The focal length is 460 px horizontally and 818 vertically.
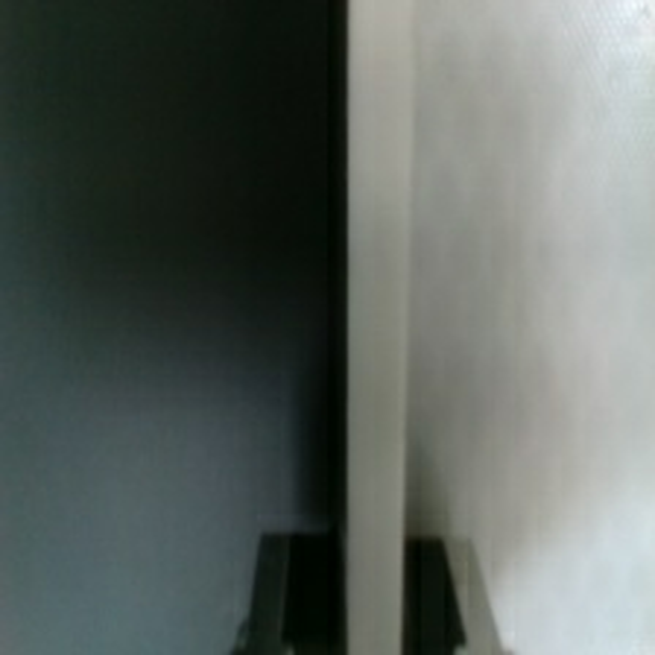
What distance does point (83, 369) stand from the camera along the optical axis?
0.092m

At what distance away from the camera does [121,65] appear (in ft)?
0.272

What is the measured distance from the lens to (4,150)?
0.282 feet

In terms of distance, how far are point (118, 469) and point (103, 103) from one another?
0.134 ft

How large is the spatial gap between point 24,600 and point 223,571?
1.76 inches

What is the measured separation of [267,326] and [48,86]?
0.046 metres

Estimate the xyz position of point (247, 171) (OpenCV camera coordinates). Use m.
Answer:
(-0.016, -0.016, 0.085)

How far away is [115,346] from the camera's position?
9.1 centimetres

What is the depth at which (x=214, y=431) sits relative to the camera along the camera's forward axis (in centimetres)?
9.3

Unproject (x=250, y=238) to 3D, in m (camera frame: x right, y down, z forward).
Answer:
(-0.015, -0.009, 0.087)

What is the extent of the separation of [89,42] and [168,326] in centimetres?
3.2

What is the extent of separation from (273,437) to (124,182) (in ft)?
0.128

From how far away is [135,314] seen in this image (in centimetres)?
9.0

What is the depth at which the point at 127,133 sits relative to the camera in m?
0.085

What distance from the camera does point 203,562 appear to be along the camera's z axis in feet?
0.320

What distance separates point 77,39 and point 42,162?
1.5 centimetres

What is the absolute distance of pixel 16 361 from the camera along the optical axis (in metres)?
0.093

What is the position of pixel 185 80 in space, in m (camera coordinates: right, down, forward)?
(-0.026, -0.024, 0.083)
